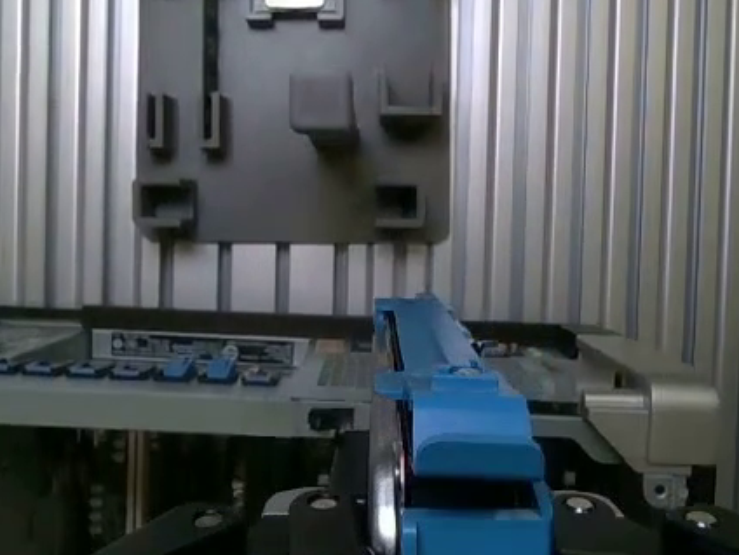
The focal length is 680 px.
69 centimeters — is the spot at pixel (668, 161) closer than that to the camera?

yes

I need to know: is the spot at pixel (244, 452) over 100 centimeters from the camera?

no

Determine whether the spot at pixel (630, 360) is positioned farther from the camera than the spot at pixel (429, 390).

yes

At what distance from the camera does the spot at pixel (155, 82) appear?

44.7 centimeters

Compute the depth of the spot at pixel (61, 6) in camera coordinates.

45.1 centimeters

